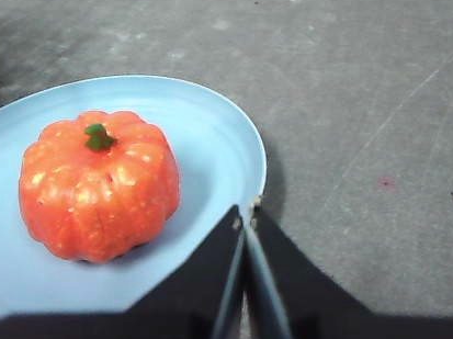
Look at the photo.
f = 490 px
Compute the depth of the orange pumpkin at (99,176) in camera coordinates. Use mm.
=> 229
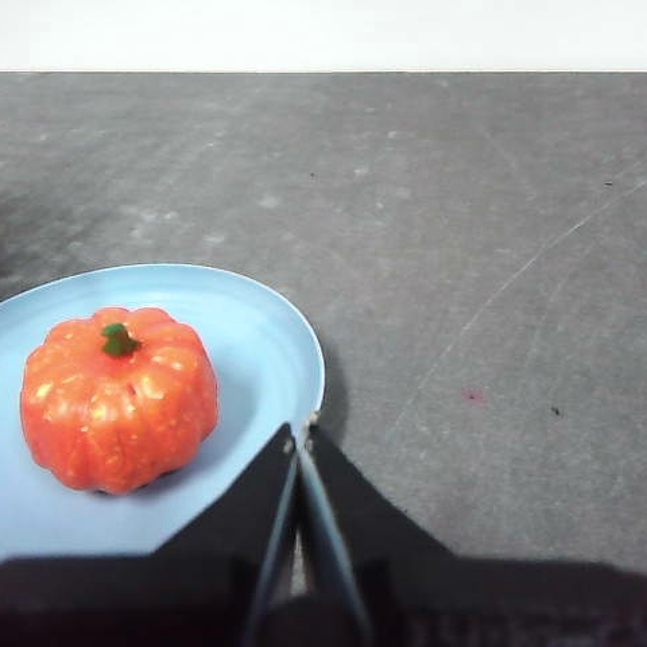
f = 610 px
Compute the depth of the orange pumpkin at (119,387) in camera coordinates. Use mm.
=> 229
